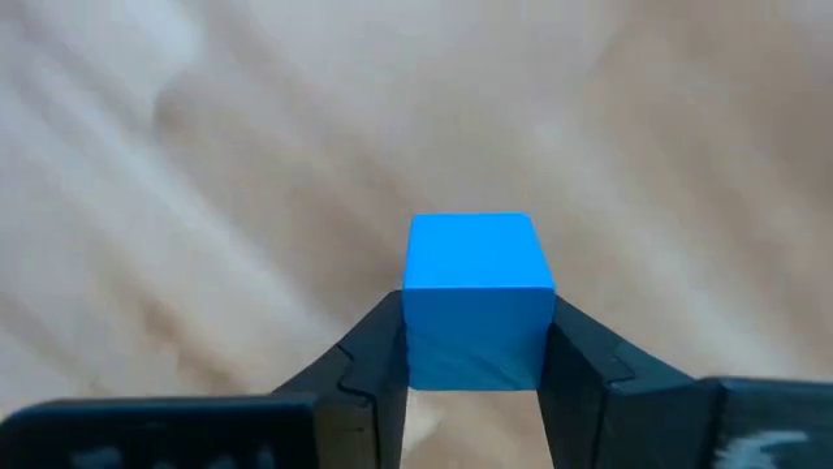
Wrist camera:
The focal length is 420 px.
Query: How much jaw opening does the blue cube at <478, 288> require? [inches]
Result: 1.2 in.
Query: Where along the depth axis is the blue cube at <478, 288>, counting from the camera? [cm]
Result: 8.2 cm.
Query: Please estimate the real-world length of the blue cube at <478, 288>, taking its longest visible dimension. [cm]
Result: 4.3 cm.
